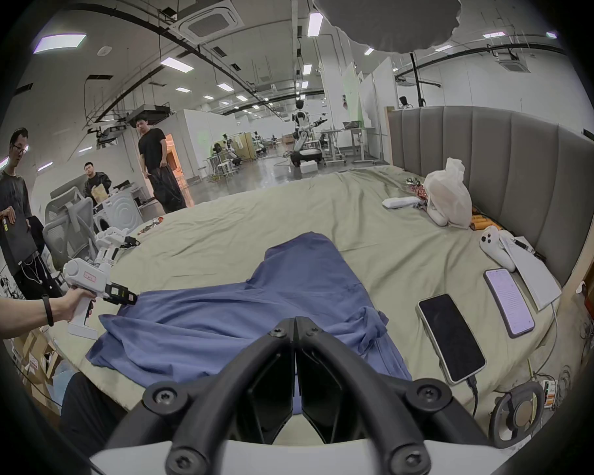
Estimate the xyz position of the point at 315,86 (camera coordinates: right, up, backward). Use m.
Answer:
(0.670, 5.709, -5.530)

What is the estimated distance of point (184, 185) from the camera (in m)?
6.011

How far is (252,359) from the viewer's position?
2.43 inches

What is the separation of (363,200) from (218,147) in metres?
6.307

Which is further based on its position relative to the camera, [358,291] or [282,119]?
[282,119]

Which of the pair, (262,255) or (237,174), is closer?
(262,255)

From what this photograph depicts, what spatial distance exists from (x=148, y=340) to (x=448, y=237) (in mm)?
730

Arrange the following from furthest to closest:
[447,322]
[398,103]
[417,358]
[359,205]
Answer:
[398,103] → [359,205] → [447,322] → [417,358]

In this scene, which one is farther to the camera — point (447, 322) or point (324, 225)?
point (324, 225)

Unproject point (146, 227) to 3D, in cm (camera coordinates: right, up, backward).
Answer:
(-105.9, 7.4, -103.1)

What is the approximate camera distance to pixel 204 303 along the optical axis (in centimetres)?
35.7

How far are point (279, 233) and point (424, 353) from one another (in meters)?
0.472

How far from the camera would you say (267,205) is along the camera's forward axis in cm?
78.8

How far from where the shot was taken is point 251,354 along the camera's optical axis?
0.212 ft

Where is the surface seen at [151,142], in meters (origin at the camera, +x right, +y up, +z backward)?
(-2.001, 1.309, -1.811)

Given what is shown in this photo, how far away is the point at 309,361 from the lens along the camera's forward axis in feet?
0.246

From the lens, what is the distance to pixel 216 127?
6.113m

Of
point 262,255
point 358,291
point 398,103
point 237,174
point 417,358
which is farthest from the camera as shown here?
point 237,174

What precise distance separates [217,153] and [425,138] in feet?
20.785

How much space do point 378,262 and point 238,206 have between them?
28.04 inches

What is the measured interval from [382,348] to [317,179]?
93.8 cm

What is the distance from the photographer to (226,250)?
1.755 ft

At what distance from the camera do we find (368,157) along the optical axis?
3.628 metres
